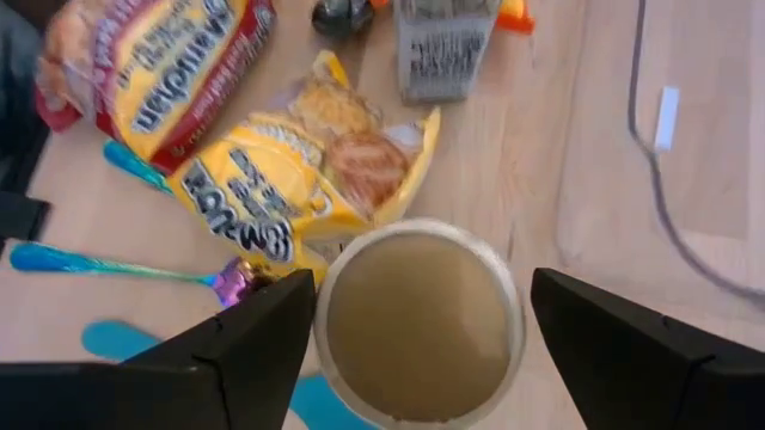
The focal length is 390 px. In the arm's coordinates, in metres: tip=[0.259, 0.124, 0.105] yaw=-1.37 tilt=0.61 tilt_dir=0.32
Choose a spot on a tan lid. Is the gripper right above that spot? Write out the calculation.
Tan lid: at (417, 329)
Where the gripper would land: (421, 282)
Offset right in the image ≈ -0.001 m
Offset up in the image ≈ -0.013 m
Image right, in the arm's axes = (cos(yaw), sin(yaw)) = (cos(-1.37), sin(-1.37)) = (0.199, -0.980)
Image up, in the arm's axes = (-sin(yaw), cos(yaw)) = (0.980, 0.199)
Move = offset right × image right + offset up × image up = -0.001 × (0.199, -0.980) + (-0.013) × (0.980, 0.199) = (-0.013, -0.002) m
New position = tip + move = (0.259, 0.124) + (-0.013, -0.002) = (0.246, 0.122) m
Distance to move = √((-0.013)² + (-0.002)²) = 0.013 m
Lined up (within 0.02 m)? 0.013 < 0.02, so yes
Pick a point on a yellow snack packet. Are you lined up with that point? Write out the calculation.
Yellow snack packet: at (281, 190)
Where the gripper would land: (421, 282)
Offset right in the image ≈ -0.063 m
Offset up in the image ≈ 0.046 m
Image right, in the arm's axes = (cos(yaw), sin(yaw)) = (cos(-1.37), sin(-1.37)) = (0.199, -0.980)
Image up, in the arm's axes = (-sin(yaw), cos(yaw)) = (0.980, 0.199)
Move = offset right × image right + offset up × image up = -0.063 × (0.199, -0.980) + 0.046 × (0.980, 0.199) = (0.033, 0.071) m
New position = tip + move = (0.259, 0.124) + (0.033, 0.071) = (0.292, 0.195) m
Distance to move = √(0.033² + 0.071²) = 0.078 m
Lined up (within 0.02 m)? 0.078 ≥ 0.02, so no
